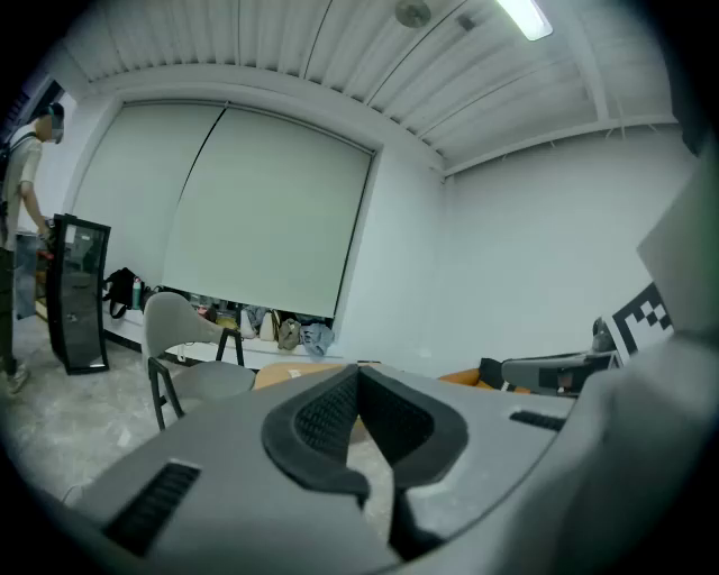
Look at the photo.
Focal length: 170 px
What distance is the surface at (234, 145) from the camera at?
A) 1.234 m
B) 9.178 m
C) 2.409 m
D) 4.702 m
A
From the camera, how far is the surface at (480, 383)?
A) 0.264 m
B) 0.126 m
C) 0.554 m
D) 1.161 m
D
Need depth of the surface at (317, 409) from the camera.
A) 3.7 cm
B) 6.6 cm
B
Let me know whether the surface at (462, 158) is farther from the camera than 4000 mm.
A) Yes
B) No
B
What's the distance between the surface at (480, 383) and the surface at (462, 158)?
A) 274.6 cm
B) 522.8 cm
A
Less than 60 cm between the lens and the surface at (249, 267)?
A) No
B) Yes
A
